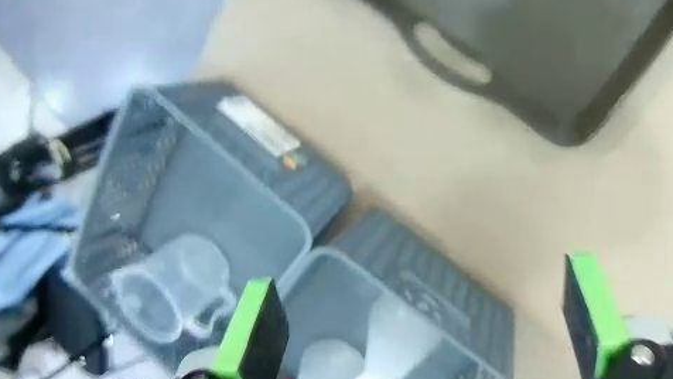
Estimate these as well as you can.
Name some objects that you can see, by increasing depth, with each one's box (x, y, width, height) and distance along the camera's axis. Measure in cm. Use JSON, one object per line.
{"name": "clear plastic measuring cup", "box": [110, 233, 126, 111], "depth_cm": 52.9}
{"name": "gray plastic basket", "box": [68, 83, 283, 289], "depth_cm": 60.1}

